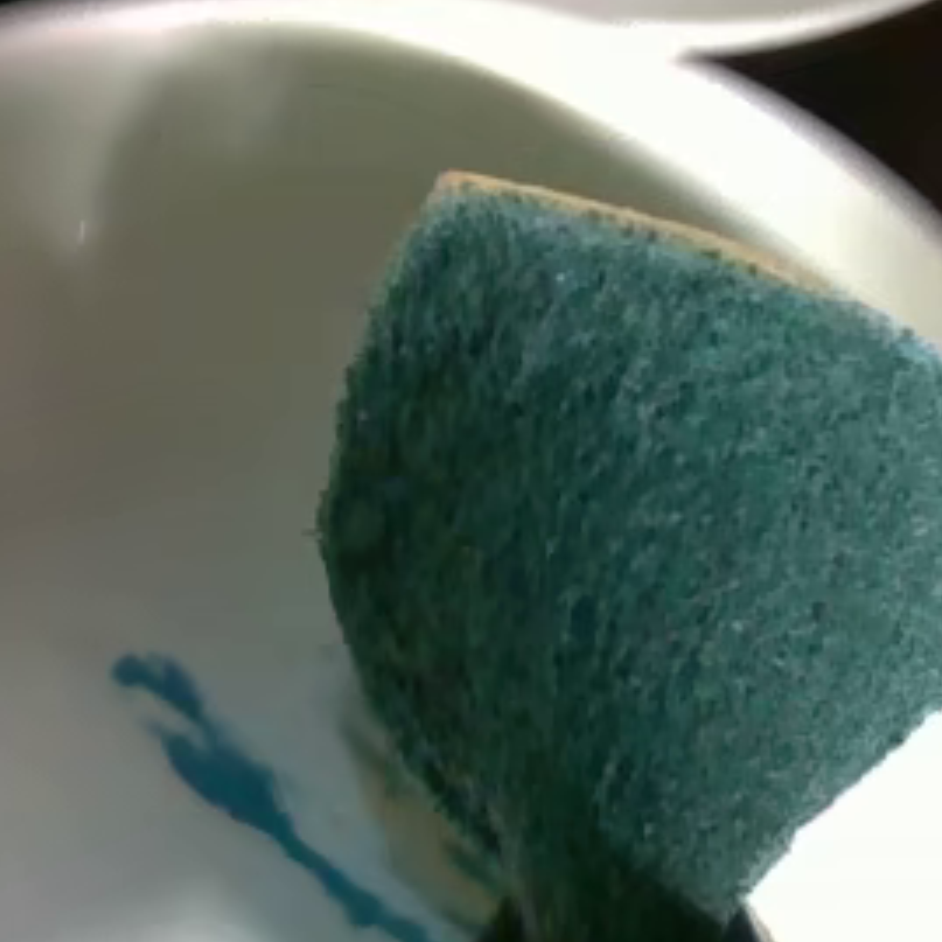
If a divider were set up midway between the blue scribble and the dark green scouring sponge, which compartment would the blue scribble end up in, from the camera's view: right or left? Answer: Left.
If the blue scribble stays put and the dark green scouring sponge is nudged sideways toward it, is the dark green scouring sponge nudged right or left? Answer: Left.
